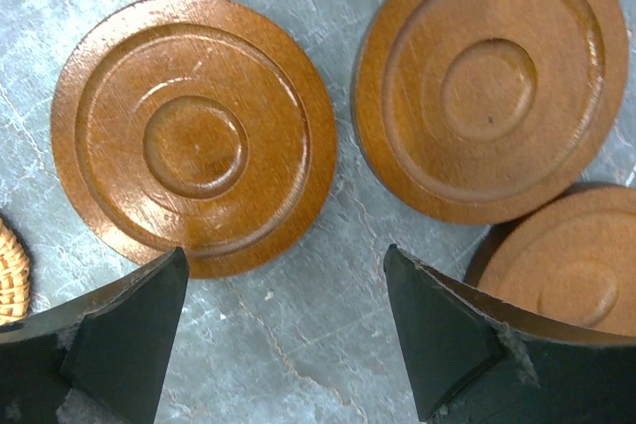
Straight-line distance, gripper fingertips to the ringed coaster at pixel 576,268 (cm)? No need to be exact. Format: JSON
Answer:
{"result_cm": 14}
